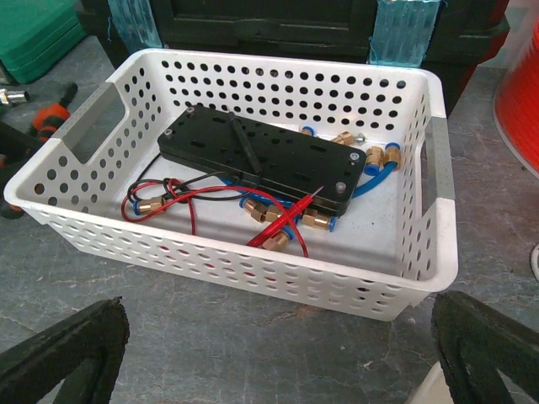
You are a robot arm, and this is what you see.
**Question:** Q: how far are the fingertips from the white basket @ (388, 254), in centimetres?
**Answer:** The white basket @ (388, 254) sits 19.7 centimetres from the gripper's fingertips.

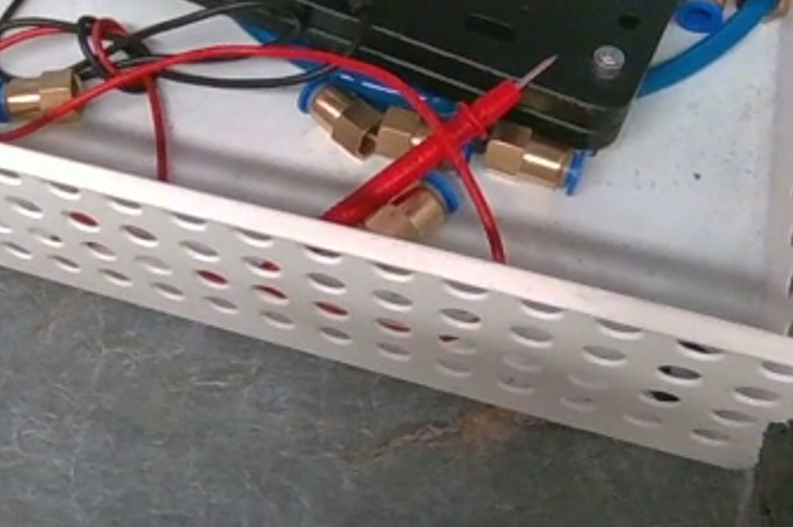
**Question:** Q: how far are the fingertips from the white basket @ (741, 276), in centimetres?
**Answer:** The white basket @ (741, 276) sits 19.5 centimetres from the gripper's fingertips.

